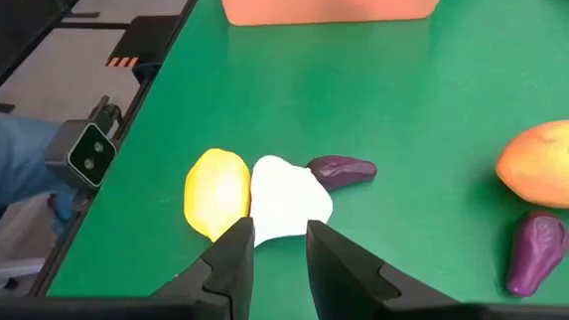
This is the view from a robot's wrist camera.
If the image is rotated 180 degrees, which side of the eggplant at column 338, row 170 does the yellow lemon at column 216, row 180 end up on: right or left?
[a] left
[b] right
b
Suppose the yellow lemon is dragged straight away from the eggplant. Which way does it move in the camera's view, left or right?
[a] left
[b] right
a
